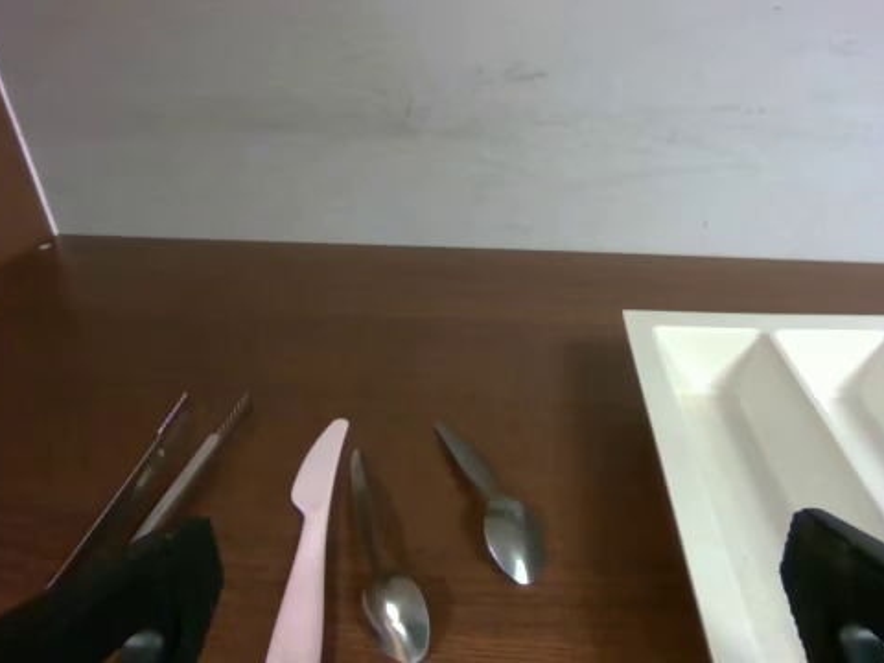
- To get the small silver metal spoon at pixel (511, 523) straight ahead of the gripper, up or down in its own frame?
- Down
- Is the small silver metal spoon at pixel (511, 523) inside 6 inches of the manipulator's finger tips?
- No
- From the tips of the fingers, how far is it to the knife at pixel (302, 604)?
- Around 21.5 centimetres
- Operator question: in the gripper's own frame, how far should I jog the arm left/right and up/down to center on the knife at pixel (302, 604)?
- 9.2 centimetres left; 15.6 centimetres down
